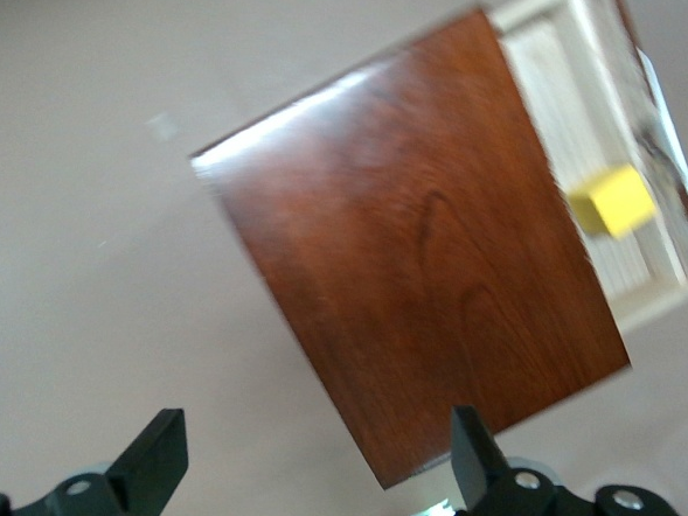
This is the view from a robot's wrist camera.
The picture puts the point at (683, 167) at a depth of 41 centimeters.
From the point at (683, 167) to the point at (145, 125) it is 57 centimeters.
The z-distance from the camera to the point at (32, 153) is 53 centimeters.
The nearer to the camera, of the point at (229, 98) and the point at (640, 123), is the point at (640, 123).
